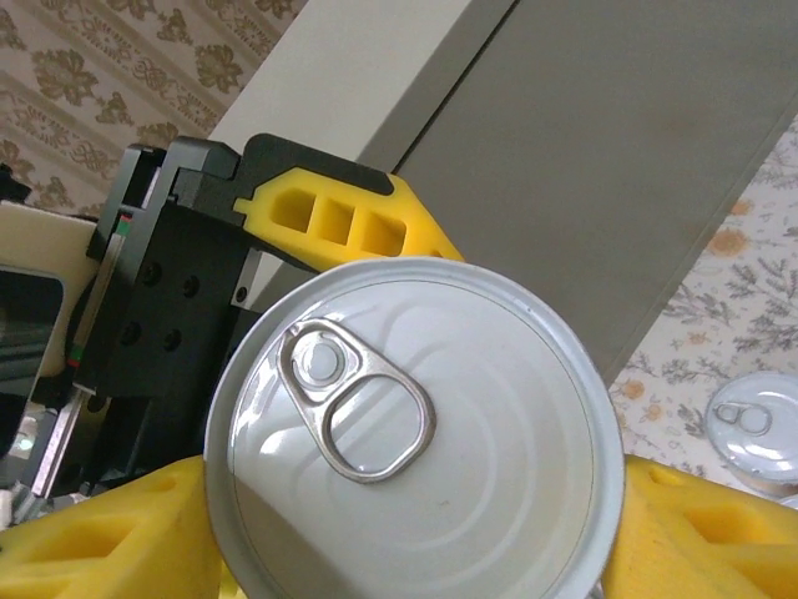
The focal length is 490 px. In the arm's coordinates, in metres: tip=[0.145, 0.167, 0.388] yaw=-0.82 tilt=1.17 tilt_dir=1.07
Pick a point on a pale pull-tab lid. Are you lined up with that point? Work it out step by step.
Pale pull-tab lid: at (425, 438)
Spot straight below the gripper: (408, 484)
Error right in the picture ≈ 0.008 m
Error up in the picture ≈ 0.005 m
Picture right, in the arm's axes = (cos(yaw), sin(yaw)) = (cos(-0.82), sin(-0.82)) = (0.682, -0.731)
Picture up, in the arm's axes = (-sin(yaw), cos(yaw)) = (0.731, 0.682)
Move = error right * picture right + error up * picture up = 0.008 * (0.682, -0.731) + 0.005 * (0.731, 0.682) = (0.009, -0.002) m
New position = tip + move = (0.145, 0.167) + (0.009, -0.002) = (0.154, 0.165) m
Distance to move = sqrt(0.009^2 + (-0.002)^2) = 0.009 m
Lined up (within 0.02 m)? 0.009 < 0.02, so yes
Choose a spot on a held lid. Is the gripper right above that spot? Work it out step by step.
Held lid: at (754, 431)
Spot straight below the gripper: (408, 484)
Error right in the picture ≈ 0.059 m
Error up in the picture ≈ 0.088 m
Picture right, in the arm's axes = (cos(yaw), sin(yaw)) = (cos(-0.82), sin(-0.82)) = (0.682, -0.731)
Picture up, in the arm's axes = (-sin(yaw), cos(yaw)) = (0.731, 0.682)
Move = error right * picture right + error up * picture up = 0.059 * (0.682, -0.731) + 0.088 * (0.731, 0.682) = (0.105, 0.017) m
New position = tip + move = (0.145, 0.167) + (0.105, 0.017) = (0.250, 0.184) m
Distance to move = sqrt(0.105^2 + 0.017^2) = 0.106 m
Lined up (within 0.02 m)? 0.106 >= 0.02, so no
